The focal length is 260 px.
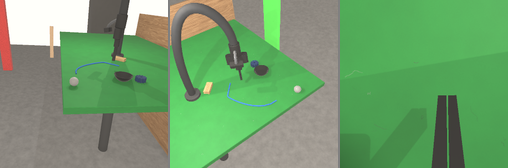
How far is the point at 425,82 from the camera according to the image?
8.16 inches

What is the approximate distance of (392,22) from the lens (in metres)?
0.199

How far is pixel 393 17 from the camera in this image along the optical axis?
0.198m

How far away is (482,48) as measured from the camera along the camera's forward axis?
19.6cm

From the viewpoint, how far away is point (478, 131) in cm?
21.2

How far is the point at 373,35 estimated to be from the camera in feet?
0.665
